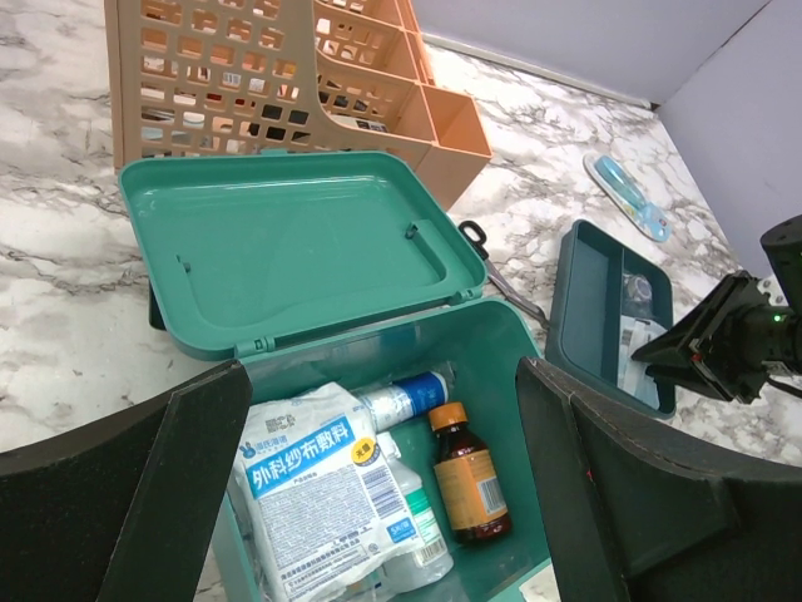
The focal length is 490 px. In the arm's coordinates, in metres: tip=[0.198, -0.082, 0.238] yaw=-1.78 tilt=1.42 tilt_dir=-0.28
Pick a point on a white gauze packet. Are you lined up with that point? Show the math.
White gauze packet: pixel (330, 514)
Spot straight below the gripper: (276, 471)
Offset right in the picture ≈ 0.033 m
Offset up in the picture ≈ -0.021 m
Picture right, in the arm's axes = (cos(yaw), sin(yaw)) = (cos(-1.78), sin(-1.78)) = (-0.208, -0.978)
Picture up, in the arm's axes = (-sin(yaw), cos(yaw)) = (0.978, -0.208)
Move = offset right * picture right + offset up * picture up = 0.033 * (-0.208, -0.978) + (-0.021) * (0.978, -0.208) = (-0.027, -0.028) m
Target = tip + move = (0.198, -0.082) + (-0.027, -0.028) = (0.171, -0.110) m
Distance to move = sqrt((-0.027)^2 + (-0.028)^2) = 0.039 m
Lined up (within 0.02 m)? 0.039 >= 0.02, so no
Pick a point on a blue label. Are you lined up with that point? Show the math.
Blue label: pixel (285, 464)
Spot straight below the gripper: (276, 471)
Offset right in the picture ≈ 0.005 m
Offset up in the picture ≈ 0.004 m
Picture right, in the arm's axes = (cos(yaw), sin(yaw)) = (cos(-1.78), sin(-1.78)) = (-0.208, -0.978)
Picture up, in the arm's axes = (-sin(yaw), cos(yaw)) = (0.978, -0.208)
Move = offset right * picture right + offset up * picture up = 0.005 * (-0.208, -0.978) + 0.004 * (0.978, -0.208) = (0.003, -0.006) m
Target = tip + move = (0.198, -0.082) + (0.003, -0.006) = (0.201, -0.088) m
Distance to move = sqrt(0.003^2 + (-0.006)^2) = 0.007 m
Lined up (within 0.02 m)? 0.007 < 0.02, so yes
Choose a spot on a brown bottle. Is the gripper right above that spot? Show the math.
Brown bottle: pixel (464, 464)
Spot straight below the gripper: (276, 471)
Offset right in the picture ≈ 0.140 m
Offset up in the picture ≈ 0.024 m
Picture right, in the arm's axes = (cos(yaw), sin(yaw)) = (cos(-1.78), sin(-1.78)) = (-0.208, -0.978)
Picture up, in the arm's axes = (-sin(yaw), cos(yaw)) = (0.978, -0.208)
Move = offset right * picture right + offset up * picture up = 0.140 * (-0.208, -0.978) + 0.024 * (0.978, -0.208) = (-0.006, -0.142) m
Target = tip + move = (0.198, -0.082) + (-0.006, -0.142) = (0.192, -0.224) m
Distance to move = sqrt((-0.006)^2 + (-0.142)^2) = 0.142 m
Lined up (within 0.02 m)? 0.142 >= 0.02, so no
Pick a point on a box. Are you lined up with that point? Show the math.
Box: pixel (313, 269)
Spot straight below the gripper: (276, 471)
Offset right in the picture ≈ 0.007 m
Offset up in the picture ≈ 0.131 m
Picture right, in the arm's axes = (cos(yaw), sin(yaw)) = (cos(-1.78), sin(-1.78)) = (-0.208, -0.978)
Picture up, in the arm's axes = (-sin(yaw), cos(yaw)) = (0.978, -0.208)
Move = offset right * picture right + offset up * picture up = 0.007 * (-0.208, -0.978) + 0.131 * (0.978, -0.208) = (0.127, -0.034) m
Target = tip + move = (0.198, -0.082) + (0.127, -0.034) = (0.325, -0.116) m
Distance to move = sqrt(0.127^2 + (-0.034)^2) = 0.131 m
Lined up (within 0.02 m)? 0.131 >= 0.02, so no
